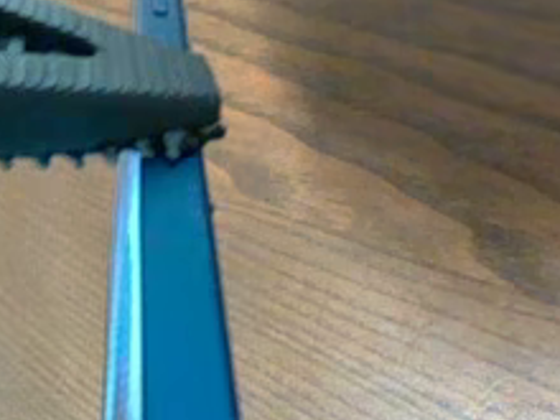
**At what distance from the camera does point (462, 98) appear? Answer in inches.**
8.8 in

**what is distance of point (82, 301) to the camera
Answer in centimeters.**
29.6 cm

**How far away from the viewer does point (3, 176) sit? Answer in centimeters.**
34.4 cm

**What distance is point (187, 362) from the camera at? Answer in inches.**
2.6 in

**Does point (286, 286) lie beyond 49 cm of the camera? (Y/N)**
N

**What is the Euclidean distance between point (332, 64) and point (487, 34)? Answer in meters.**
0.045 m

